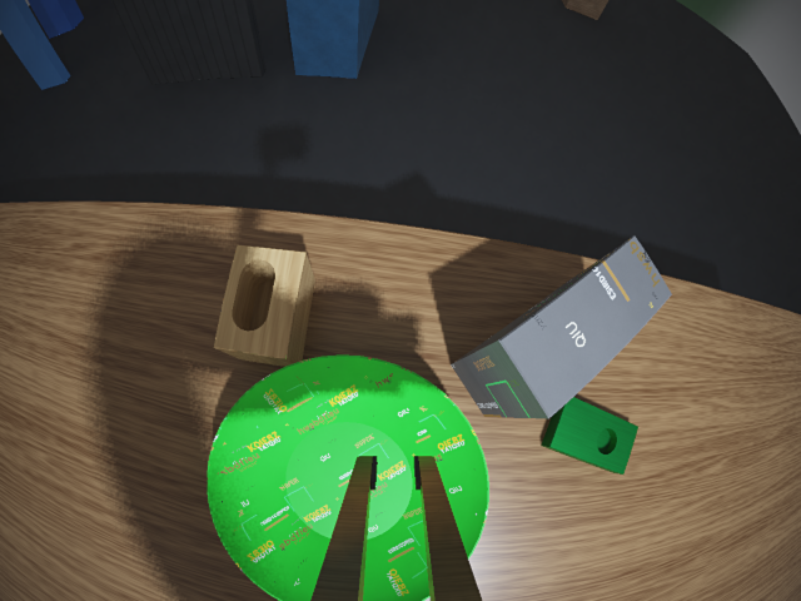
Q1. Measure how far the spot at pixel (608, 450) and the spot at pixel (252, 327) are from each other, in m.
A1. 0.273

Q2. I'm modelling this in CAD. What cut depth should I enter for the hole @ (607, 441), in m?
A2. 0.009

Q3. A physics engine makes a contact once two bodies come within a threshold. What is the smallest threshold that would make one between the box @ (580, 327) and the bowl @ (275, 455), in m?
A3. 0.021

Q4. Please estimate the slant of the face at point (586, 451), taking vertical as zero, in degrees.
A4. 89

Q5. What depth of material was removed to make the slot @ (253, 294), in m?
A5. 0.036

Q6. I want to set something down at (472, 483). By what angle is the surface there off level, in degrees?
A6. 52

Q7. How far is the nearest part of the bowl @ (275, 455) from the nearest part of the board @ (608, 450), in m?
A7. 0.066

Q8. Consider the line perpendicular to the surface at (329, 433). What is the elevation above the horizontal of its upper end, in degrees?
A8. 90

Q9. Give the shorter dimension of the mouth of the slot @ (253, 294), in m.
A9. 0.022

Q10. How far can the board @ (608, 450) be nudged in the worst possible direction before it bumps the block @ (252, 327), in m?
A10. 0.177

